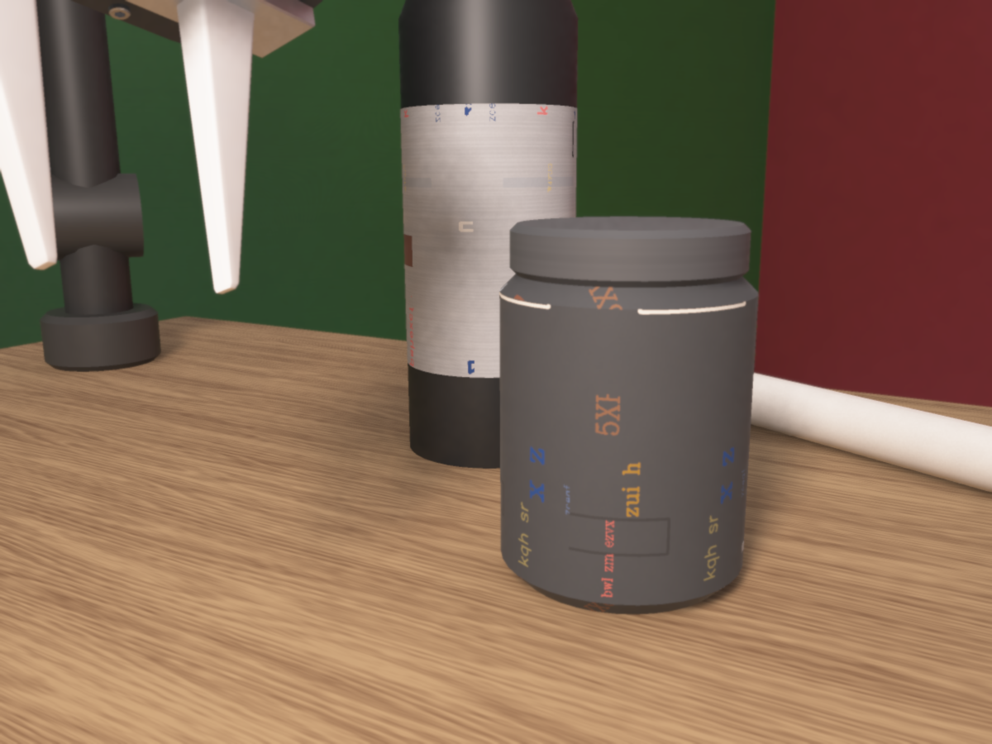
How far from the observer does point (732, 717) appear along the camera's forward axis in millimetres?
213

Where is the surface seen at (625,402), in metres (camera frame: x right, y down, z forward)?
(0.034, 0.008, 0.242)

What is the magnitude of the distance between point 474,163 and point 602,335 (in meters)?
0.15

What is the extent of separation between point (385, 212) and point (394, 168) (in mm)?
135

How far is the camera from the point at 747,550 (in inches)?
12.02

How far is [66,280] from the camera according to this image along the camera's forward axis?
0.58m

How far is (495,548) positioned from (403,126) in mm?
183

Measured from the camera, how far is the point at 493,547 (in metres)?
0.31

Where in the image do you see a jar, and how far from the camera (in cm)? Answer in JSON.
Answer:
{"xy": [626, 408], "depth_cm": 24.2}

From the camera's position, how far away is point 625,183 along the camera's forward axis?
3.15 m

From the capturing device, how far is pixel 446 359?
1.256 feet

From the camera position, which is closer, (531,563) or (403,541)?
(531,563)

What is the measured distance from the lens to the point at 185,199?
2.43 meters

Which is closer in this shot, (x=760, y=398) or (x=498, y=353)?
(x=498, y=353)

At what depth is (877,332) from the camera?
10.244 feet

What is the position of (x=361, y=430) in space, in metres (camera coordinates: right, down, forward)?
(-0.066, 0.029, 0.447)

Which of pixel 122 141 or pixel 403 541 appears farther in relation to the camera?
pixel 122 141

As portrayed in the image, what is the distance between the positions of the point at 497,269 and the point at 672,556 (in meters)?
0.16
